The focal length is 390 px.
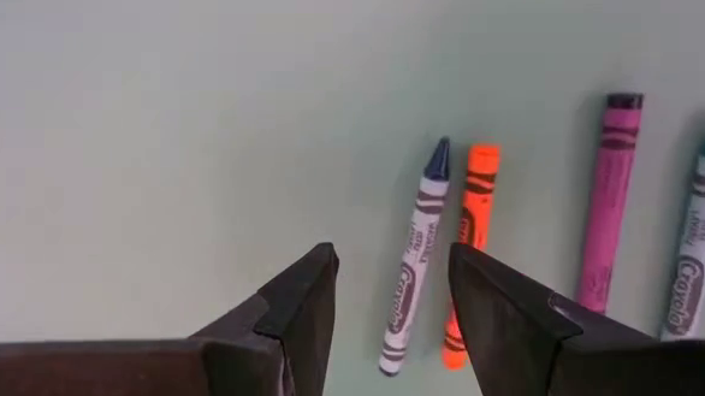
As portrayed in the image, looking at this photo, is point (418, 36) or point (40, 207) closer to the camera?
point (418, 36)

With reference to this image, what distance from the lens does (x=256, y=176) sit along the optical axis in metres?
0.107

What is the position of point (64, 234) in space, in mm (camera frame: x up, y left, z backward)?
(-11, 89, -119)

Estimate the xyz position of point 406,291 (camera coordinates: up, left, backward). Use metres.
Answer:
(-0.027, -0.015, -0.111)

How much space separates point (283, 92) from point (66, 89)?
61 mm

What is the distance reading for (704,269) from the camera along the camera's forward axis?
9.7 centimetres

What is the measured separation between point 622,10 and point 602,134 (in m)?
0.028

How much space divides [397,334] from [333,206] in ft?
0.142

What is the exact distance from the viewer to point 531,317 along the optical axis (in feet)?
0.214

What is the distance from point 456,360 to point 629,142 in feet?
0.250

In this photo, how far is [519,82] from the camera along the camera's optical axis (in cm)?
9.2

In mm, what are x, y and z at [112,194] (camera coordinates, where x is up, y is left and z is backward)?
(1, 70, -114)

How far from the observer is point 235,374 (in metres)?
0.042

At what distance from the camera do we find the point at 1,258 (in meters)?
0.125

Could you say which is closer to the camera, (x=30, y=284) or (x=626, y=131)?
(x=626, y=131)

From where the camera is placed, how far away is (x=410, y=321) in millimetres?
114

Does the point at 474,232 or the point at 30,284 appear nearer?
the point at 474,232

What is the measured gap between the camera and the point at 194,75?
101 mm

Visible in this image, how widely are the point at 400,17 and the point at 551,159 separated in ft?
0.168

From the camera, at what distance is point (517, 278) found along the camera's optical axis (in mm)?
81
